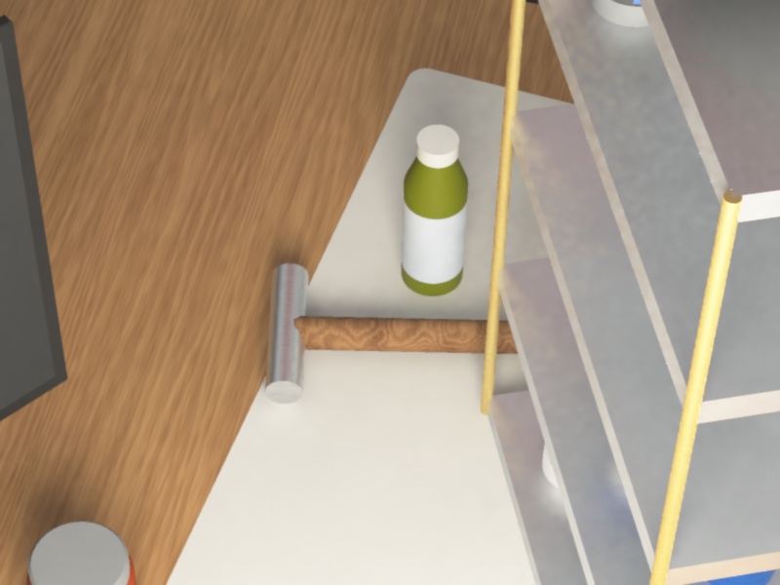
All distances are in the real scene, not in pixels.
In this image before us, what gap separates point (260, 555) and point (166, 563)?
64 millimetres

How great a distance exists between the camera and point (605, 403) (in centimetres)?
123.1

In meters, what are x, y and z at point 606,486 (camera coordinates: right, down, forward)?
(0.132, 0.118, 1.370)

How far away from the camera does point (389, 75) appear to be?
182.6cm

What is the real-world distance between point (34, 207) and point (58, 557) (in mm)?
238

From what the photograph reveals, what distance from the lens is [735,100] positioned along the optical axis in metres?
0.979

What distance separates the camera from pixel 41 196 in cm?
173.5

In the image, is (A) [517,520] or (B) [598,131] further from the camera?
(A) [517,520]

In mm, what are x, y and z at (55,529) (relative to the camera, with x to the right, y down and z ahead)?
(-212, 150, 1418)

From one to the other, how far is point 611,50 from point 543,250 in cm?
51.0

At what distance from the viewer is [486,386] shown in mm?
1578

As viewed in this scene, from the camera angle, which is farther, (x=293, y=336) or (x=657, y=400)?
(x=293, y=336)

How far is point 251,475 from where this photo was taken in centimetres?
156.6

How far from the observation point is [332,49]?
72.64 inches

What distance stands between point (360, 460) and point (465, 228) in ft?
0.639

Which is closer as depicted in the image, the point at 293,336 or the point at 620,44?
the point at 620,44

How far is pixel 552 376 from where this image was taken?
1.424m

